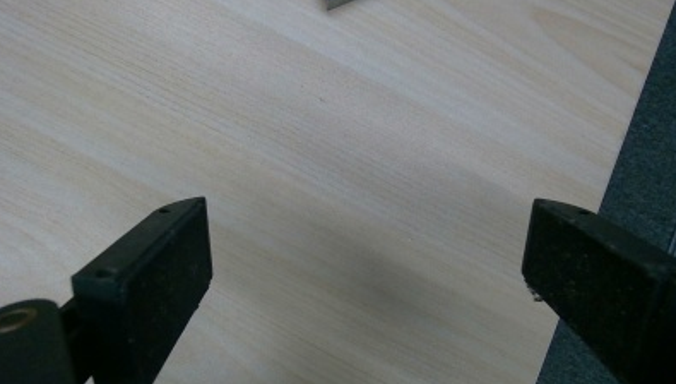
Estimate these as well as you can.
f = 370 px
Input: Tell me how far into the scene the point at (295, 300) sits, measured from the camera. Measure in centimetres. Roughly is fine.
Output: 14
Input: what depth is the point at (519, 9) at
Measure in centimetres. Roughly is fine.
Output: 17
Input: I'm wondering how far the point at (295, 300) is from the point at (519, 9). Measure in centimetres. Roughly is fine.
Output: 16
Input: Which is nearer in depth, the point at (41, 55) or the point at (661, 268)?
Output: point at (661, 268)
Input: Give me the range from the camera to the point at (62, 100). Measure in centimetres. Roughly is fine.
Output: 15
